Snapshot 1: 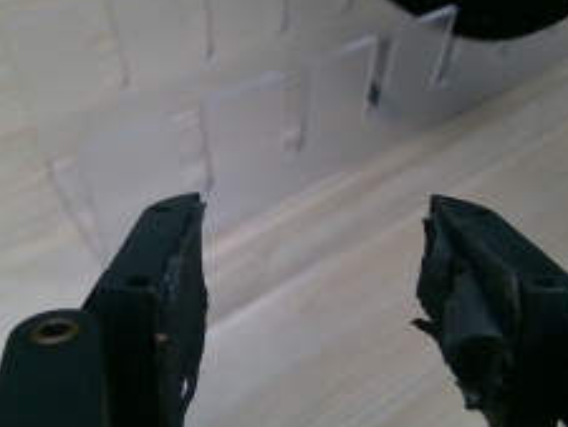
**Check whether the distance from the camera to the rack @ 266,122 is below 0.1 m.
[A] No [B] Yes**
[A]

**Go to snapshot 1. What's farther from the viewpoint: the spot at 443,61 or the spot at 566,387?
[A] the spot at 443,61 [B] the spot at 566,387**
[A]

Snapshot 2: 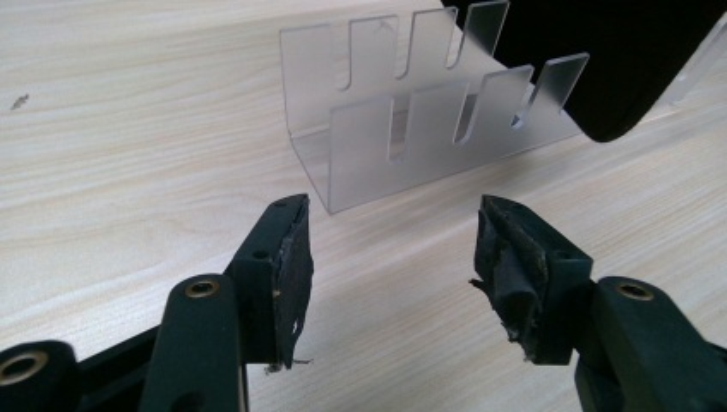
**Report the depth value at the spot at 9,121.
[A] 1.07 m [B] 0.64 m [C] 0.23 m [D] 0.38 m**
[C]

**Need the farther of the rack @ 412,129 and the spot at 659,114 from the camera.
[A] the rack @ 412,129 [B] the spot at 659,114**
[B]

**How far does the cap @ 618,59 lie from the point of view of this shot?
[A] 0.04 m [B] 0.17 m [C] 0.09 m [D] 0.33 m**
[B]

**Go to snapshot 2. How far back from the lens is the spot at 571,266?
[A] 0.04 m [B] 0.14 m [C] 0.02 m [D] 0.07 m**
[D]

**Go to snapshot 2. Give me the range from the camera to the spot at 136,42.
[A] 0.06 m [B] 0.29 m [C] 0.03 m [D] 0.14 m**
[B]

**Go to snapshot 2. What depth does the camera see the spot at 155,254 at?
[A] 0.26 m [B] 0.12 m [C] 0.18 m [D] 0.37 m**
[C]

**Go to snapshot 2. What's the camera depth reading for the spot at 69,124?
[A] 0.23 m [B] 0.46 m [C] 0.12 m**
[A]

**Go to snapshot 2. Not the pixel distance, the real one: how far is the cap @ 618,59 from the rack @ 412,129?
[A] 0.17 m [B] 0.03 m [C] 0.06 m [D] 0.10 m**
[D]

